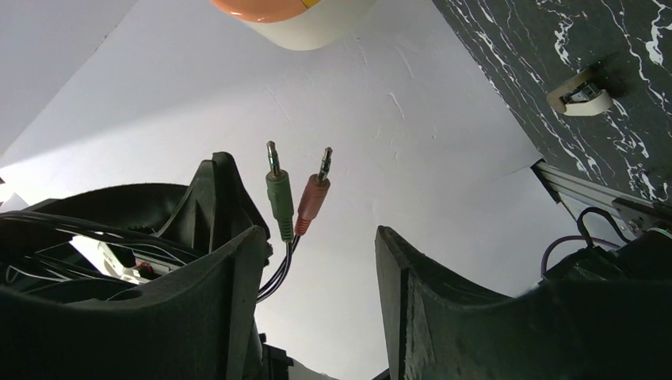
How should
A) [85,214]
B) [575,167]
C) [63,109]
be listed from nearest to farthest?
[85,214] → [575,167] → [63,109]

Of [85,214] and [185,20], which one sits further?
[185,20]

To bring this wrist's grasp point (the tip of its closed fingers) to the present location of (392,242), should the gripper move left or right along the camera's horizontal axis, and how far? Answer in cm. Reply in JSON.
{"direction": "right", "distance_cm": 2.7}

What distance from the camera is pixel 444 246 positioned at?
743 millimetres

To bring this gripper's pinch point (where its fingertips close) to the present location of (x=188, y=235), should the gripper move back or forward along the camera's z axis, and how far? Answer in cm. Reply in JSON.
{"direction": "forward", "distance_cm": 10.0}

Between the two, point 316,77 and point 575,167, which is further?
point 316,77

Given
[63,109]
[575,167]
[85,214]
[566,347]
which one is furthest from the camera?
[63,109]

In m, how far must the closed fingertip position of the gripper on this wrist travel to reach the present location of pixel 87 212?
0.190

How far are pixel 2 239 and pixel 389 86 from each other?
0.600 metres

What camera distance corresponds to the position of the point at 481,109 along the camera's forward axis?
0.662 metres

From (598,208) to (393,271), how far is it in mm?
574

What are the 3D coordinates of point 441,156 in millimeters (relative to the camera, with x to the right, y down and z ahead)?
(211, -75, 694)

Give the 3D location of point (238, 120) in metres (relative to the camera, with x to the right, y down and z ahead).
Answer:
(-0.201, -0.150, 0.706)

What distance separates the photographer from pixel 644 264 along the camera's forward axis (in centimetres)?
37.7

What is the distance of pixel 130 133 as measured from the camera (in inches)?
28.70

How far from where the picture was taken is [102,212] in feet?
0.803

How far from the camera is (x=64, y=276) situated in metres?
0.209

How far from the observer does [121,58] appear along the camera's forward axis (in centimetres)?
69.0

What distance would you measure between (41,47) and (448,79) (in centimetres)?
78.8

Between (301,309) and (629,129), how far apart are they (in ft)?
2.271

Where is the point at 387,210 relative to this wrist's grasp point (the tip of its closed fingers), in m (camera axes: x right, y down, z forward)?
(0.115, 0.020, 0.584)

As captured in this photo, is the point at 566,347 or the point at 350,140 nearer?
the point at 566,347

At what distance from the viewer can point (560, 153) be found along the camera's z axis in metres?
0.532

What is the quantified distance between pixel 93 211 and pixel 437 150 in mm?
594

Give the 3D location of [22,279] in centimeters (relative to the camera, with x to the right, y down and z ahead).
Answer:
(-19.3, 5.3, 20.9)

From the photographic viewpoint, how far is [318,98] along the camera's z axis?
682 millimetres

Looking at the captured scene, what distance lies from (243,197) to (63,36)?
688 mm
